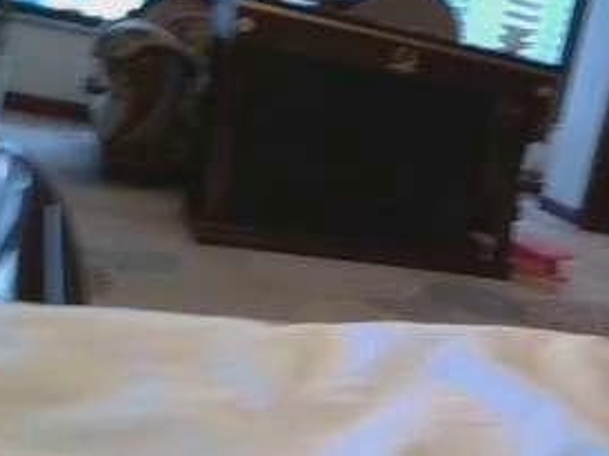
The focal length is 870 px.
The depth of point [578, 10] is 188 inches.
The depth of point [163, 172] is 142 inches.
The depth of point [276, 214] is 123 inches.
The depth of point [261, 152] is 120 inches.
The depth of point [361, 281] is 116 inches.
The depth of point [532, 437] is 13 inches.
